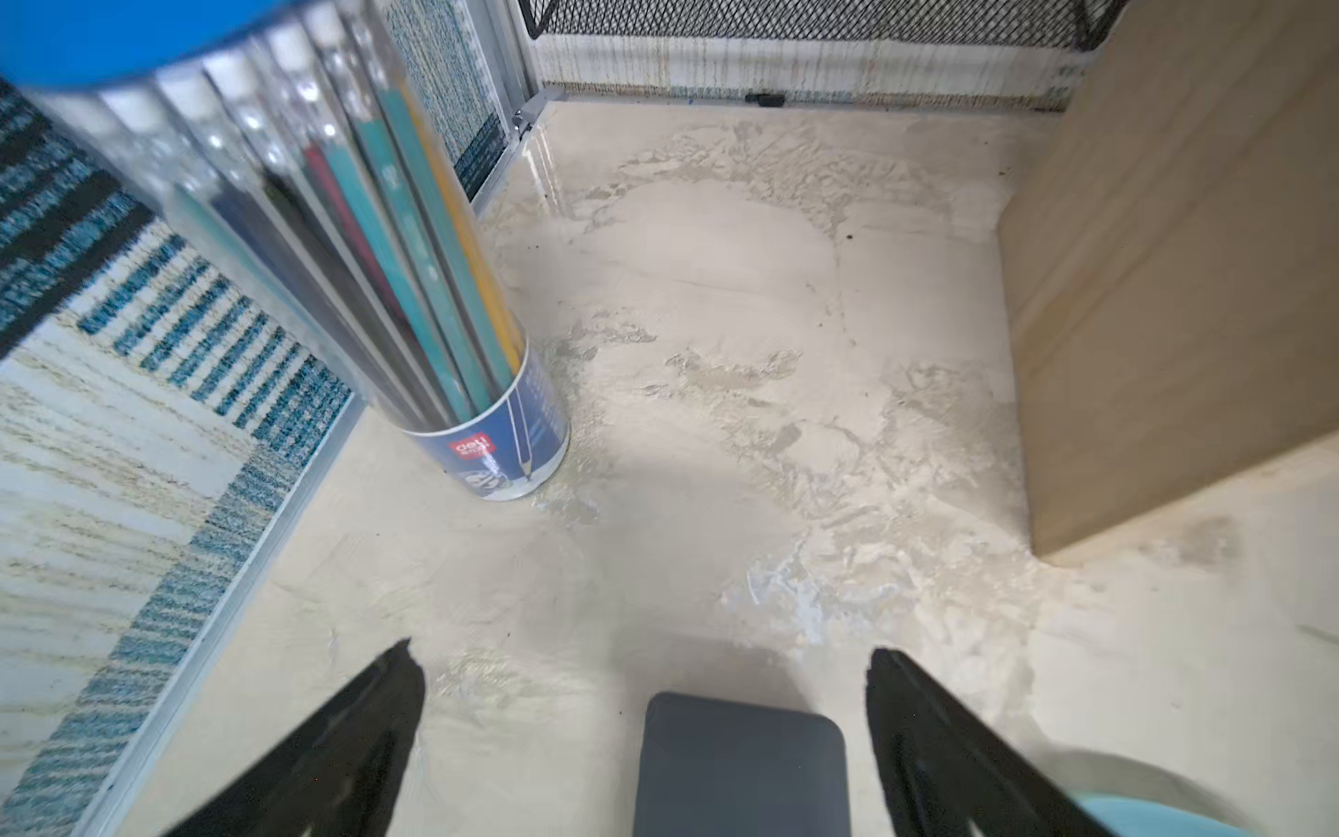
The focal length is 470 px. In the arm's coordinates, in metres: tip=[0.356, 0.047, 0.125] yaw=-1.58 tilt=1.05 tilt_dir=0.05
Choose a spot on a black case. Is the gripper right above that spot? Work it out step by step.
Black case: at (738, 768)
Where the gripper would land: (672, 701)
Error right in the picture: about 0.022 m
Error up in the picture: about -0.020 m
Picture right, in the arm's axes = (cos(yaw), sin(yaw)) = (cos(-1.58), sin(-1.58)) = (-0.009, -1.000)
Picture up, in the arm's axes = (-sin(yaw), cos(yaw)) = (1.000, -0.009)
Move = error right * picture right + error up * picture up = 0.022 * (-0.009, -1.000) + (-0.020) * (1.000, -0.009) = (-0.020, -0.022) m
Goal = tip + move = (0.356, 0.047) + (-0.020, -0.022) = (0.336, 0.025) m
Distance to move = sqrt((-0.020)^2 + (-0.022)^2) = 0.030 m
Lined up (within 0.02 m)? 0.030 >= 0.02, so no
